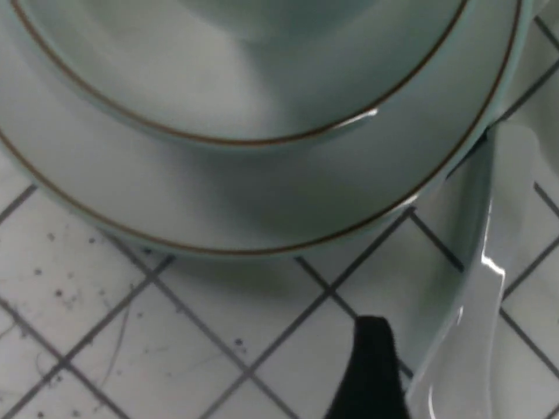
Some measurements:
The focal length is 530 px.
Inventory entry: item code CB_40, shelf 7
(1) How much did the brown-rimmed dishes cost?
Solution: Can't tell from the photo
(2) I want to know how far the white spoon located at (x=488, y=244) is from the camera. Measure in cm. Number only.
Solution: 19.2
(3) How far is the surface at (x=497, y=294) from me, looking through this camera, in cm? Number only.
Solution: 19.2
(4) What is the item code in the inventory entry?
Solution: CB_40
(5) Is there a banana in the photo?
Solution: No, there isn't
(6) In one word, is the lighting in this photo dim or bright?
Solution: Dim
